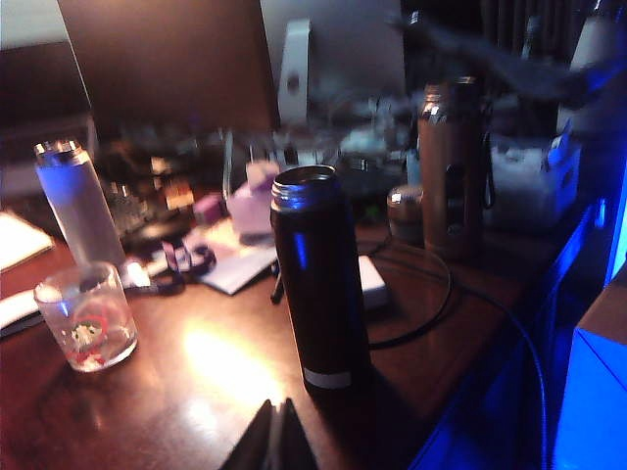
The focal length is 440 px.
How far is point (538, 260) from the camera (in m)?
0.546
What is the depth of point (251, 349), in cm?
47.6
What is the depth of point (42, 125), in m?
1.227
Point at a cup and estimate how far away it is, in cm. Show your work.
Location: (81, 301)
Edges: (68, 269), (115, 363)
Span in pixels = sqrt((115 - 68)**2 + (363 - 269)**2) = 105 px
Actual span ~ 11.7 cm
Depth = focal length * actual span / span in pixels = 440 * 11.7 / 105 = 49.0 cm
